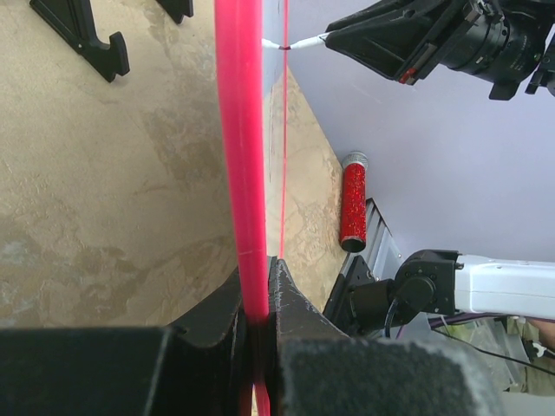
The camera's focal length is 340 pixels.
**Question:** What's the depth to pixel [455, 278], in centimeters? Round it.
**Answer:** It's roughly 38 centimeters from the lens.

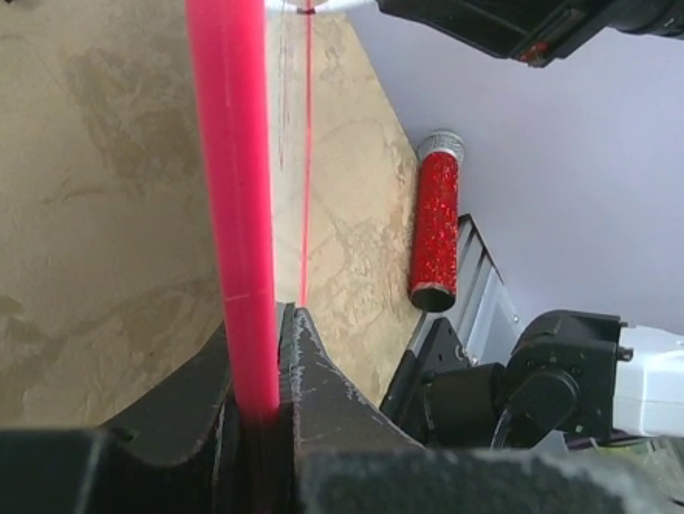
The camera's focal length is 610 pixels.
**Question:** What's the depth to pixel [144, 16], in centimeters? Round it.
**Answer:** It's roughly 35 centimeters from the lens.

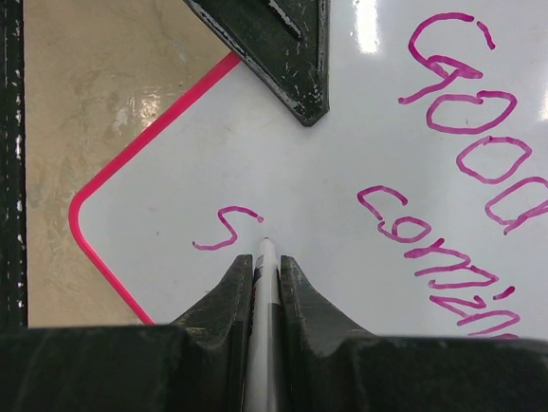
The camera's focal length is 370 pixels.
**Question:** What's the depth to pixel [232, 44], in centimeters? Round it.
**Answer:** It's roughly 15 centimeters from the lens.

